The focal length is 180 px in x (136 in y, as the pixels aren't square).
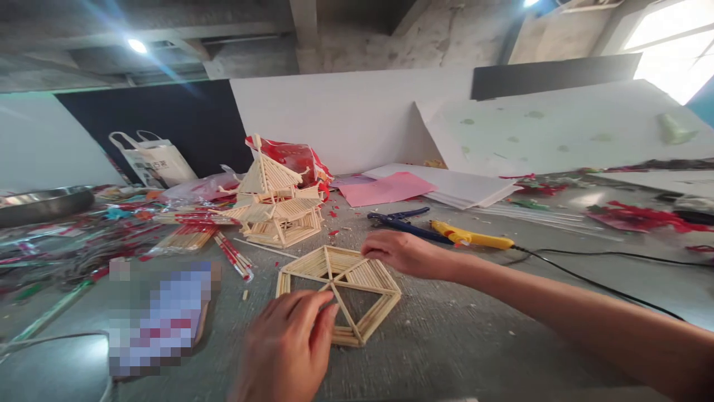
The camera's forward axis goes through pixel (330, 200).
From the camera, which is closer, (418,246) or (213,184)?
(418,246)

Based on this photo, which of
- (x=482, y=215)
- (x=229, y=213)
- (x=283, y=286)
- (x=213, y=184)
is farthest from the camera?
(x=213, y=184)

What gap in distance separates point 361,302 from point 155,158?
3.668 feet

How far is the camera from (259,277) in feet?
0.99

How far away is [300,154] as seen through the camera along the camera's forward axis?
0.71 meters

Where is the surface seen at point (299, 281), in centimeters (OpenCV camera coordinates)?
(-5.2, 18.0, 29.3)

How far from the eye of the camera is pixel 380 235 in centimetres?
24.9

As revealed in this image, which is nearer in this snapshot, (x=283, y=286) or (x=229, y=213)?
(x=283, y=286)

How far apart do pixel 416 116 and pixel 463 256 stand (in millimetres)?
907

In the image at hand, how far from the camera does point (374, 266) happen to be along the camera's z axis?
302 millimetres

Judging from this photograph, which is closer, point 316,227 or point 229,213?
point 229,213

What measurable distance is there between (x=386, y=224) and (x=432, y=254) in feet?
0.68

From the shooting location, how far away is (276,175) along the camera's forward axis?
13.70 inches

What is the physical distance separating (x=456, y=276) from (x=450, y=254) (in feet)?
0.10

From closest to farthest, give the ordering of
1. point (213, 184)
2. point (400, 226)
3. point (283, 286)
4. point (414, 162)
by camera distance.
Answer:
1. point (283, 286)
2. point (400, 226)
3. point (213, 184)
4. point (414, 162)

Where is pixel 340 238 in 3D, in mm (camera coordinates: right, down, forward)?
(23, 117, 398)

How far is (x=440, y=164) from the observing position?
855 mm

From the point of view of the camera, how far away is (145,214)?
24.30 inches

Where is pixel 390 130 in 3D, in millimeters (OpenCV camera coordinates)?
(304, -462, 881)

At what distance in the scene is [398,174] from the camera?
0.72 meters

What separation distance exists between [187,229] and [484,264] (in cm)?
58.8

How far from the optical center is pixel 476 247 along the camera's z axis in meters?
0.34

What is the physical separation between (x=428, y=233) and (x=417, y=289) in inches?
6.02
